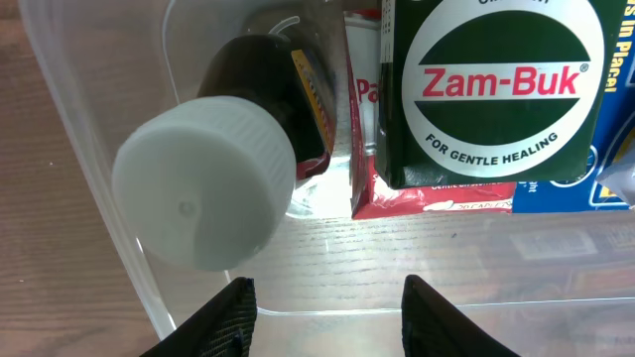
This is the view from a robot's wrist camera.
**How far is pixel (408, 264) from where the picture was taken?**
20 centimeters.

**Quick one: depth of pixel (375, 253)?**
20 centimeters.

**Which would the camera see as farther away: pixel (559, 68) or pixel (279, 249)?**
Pixel (279, 249).

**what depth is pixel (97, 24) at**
15 centimeters.

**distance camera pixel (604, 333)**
21 centimeters.

